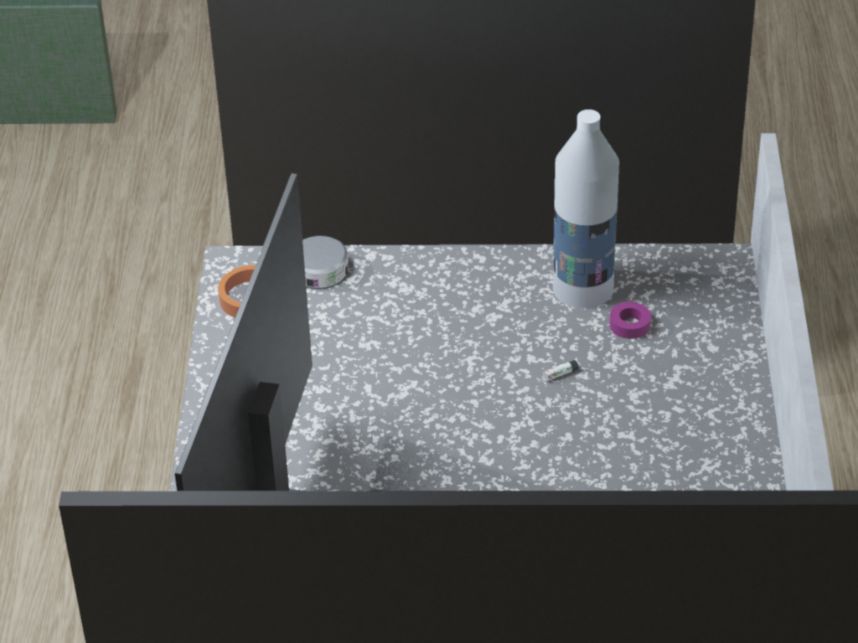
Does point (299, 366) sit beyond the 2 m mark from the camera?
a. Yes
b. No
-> a
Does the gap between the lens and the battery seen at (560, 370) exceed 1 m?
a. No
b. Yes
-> b
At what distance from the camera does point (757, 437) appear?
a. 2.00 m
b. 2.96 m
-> b
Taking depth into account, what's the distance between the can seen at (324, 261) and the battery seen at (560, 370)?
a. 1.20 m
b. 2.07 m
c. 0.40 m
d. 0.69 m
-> c
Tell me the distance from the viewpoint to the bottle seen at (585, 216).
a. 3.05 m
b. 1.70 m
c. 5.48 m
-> a
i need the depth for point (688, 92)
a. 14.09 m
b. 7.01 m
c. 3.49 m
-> c
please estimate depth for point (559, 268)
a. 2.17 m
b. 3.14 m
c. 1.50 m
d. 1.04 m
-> b
